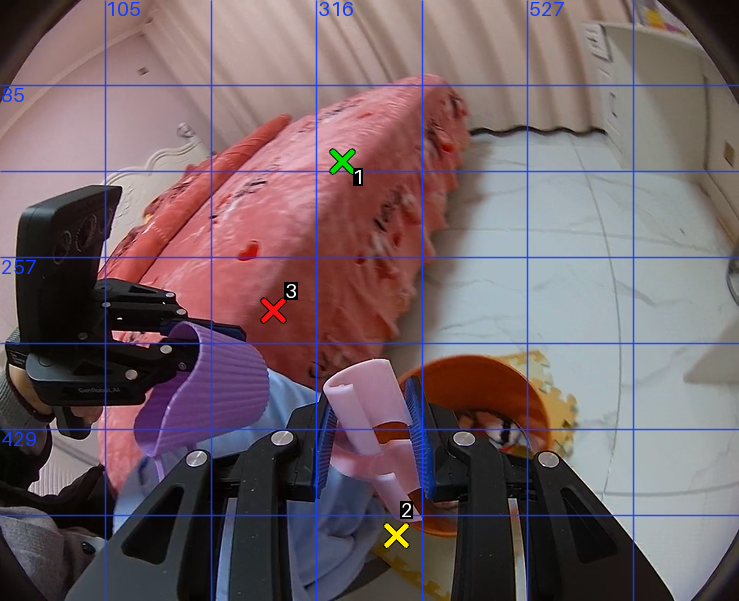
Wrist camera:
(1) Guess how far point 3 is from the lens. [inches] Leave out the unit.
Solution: 16.6
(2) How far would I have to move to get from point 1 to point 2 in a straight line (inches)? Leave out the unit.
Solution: 31.9
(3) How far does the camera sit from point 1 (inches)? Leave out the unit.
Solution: 21.5
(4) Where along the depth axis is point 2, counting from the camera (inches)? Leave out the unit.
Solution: 18.8
